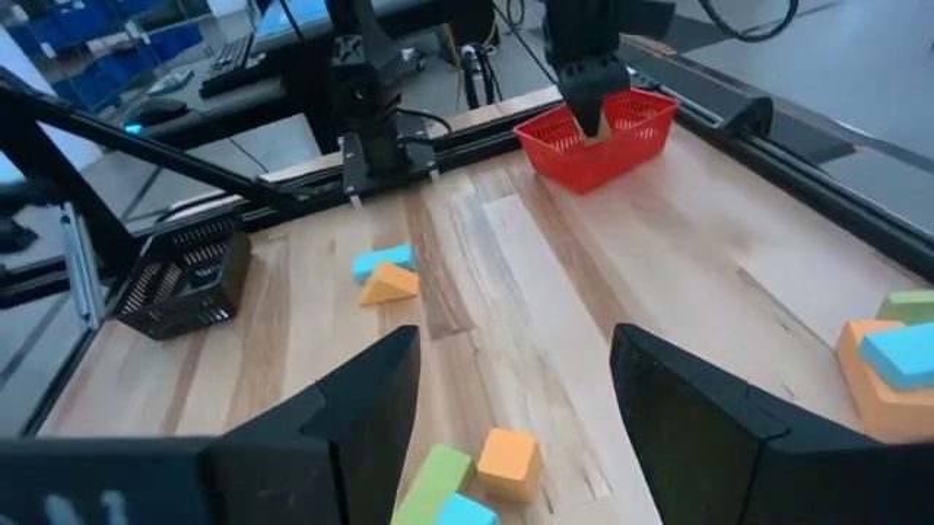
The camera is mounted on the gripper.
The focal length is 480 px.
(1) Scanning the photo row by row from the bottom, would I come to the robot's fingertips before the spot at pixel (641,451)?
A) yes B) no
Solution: B
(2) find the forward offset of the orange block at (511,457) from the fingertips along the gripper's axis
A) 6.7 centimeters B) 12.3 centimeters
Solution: B
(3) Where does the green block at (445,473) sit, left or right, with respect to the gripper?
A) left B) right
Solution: A
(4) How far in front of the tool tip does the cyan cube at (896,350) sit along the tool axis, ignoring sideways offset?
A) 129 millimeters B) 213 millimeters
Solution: A
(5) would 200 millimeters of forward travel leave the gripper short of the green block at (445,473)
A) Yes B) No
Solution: B
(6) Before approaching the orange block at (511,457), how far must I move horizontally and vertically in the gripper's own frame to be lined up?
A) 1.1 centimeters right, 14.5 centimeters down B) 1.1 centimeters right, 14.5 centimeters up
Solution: A
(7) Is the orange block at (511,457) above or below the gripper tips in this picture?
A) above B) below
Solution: B
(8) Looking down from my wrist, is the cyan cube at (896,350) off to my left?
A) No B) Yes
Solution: A
